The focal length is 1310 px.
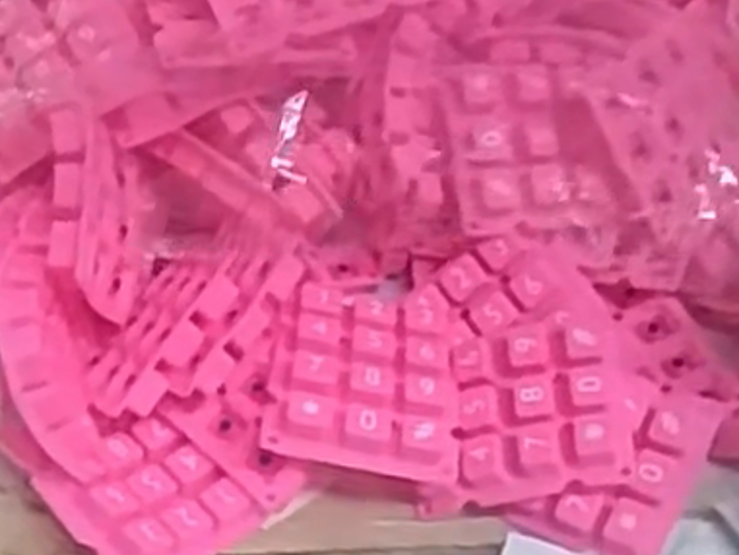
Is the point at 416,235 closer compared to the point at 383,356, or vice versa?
the point at 383,356

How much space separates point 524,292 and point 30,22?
156 millimetres

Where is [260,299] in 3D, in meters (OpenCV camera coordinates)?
(-0.028, 0.006, 0.338)

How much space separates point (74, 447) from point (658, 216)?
0.173m

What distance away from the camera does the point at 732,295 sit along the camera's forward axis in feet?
1.310

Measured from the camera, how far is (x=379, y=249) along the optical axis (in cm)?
39.5

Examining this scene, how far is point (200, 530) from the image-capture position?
0.331 metres

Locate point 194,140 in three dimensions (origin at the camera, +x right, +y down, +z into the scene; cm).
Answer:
(-4.7, -3.6, 35.1)

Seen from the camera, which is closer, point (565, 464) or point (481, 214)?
point (565, 464)

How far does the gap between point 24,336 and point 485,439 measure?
123mm

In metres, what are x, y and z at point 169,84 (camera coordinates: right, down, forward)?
(-0.052, -0.050, 0.341)

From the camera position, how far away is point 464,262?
381 millimetres

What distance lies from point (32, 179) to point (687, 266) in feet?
0.615

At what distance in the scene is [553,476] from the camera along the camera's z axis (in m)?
0.337

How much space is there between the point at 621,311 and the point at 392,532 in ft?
0.318

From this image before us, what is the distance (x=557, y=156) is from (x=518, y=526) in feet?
0.340

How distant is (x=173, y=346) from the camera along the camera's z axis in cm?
33.1

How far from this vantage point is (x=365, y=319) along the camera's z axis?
356 millimetres

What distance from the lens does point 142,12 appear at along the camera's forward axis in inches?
13.55

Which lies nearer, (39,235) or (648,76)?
(39,235)

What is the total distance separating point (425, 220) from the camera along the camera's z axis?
38.6 cm
